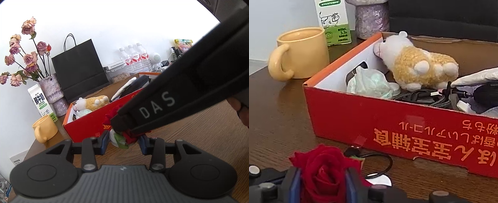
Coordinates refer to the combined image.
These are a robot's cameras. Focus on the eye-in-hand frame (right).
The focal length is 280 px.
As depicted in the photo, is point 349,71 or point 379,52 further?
point 379,52

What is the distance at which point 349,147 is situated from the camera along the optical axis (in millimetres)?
321

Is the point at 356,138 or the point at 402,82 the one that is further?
the point at 402,82

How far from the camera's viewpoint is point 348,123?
1.021ft

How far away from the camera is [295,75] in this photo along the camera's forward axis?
0.517 meters

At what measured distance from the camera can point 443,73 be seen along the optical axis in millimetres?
405

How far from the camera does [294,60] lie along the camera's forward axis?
1.637ft

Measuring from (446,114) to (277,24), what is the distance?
2.942 feet

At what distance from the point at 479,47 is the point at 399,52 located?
0.133m

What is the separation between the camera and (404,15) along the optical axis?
62.8 centimetres

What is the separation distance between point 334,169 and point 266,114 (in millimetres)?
312

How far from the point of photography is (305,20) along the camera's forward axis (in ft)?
2.994

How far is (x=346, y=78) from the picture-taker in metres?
0.389

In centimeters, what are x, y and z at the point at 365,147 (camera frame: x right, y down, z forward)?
(-0.9, 5.2, 32.0)

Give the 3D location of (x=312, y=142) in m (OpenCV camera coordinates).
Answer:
(-0.074, 0.050, 0.340)

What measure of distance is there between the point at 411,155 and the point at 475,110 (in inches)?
4.15

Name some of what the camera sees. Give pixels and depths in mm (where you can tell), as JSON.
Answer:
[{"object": "yellow mug", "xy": [299, 58], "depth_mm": 498}, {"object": "red cardboard box", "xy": [456, 148], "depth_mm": 264}, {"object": "black cable", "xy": [391, 163]}, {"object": "plush toy", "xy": [418, 64], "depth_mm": 383}]

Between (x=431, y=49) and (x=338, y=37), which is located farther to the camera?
(x=338, y=37)
